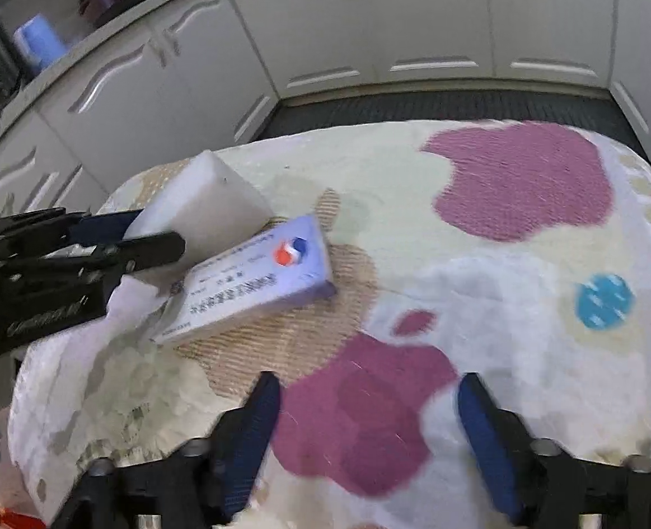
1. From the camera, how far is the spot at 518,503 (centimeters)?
The depth is 5.2 cm.
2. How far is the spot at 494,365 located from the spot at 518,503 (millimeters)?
approx 84 mm
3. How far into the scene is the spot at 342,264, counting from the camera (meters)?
Maybe 0.190 m.
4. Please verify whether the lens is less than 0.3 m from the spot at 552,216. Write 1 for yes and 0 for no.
1
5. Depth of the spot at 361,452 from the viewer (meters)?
Roughly 0.129 m from the viewpoint.
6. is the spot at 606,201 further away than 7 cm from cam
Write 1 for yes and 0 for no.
1
